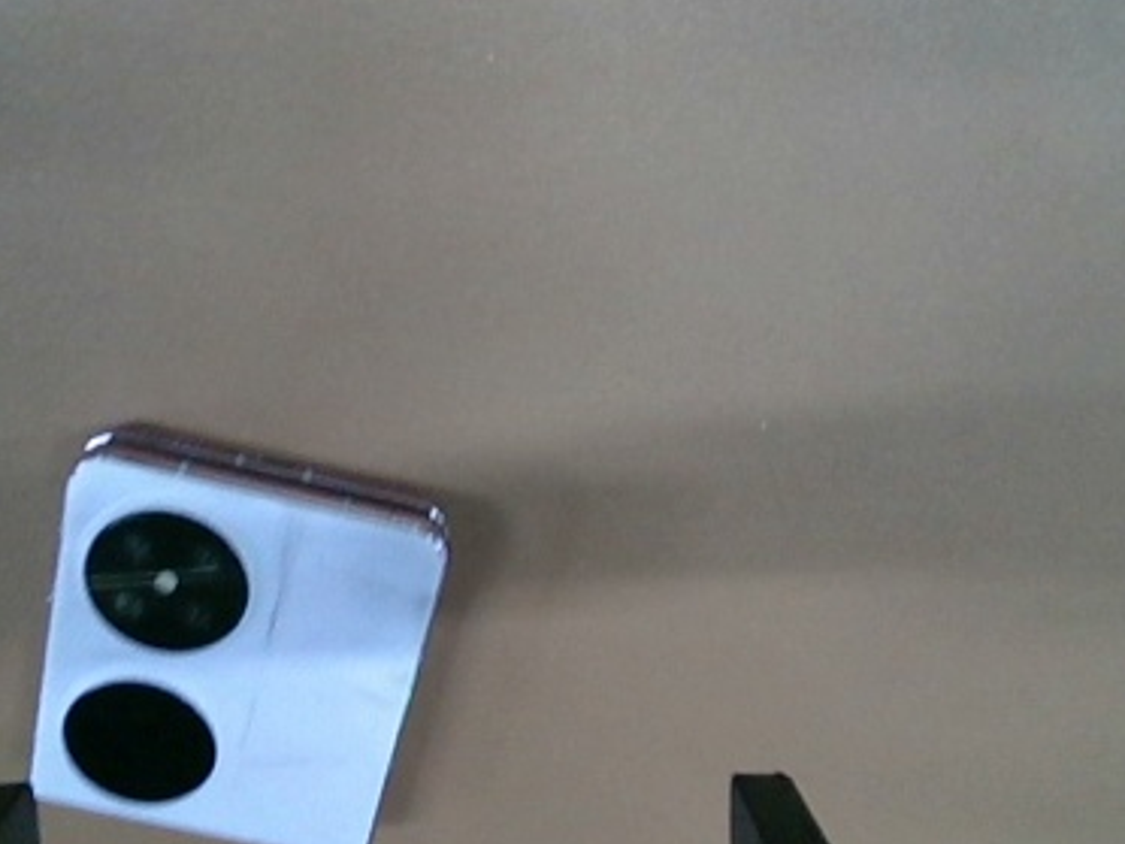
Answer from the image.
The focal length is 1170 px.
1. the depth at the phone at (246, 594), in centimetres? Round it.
22 cm
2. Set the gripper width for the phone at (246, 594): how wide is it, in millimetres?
71 mm
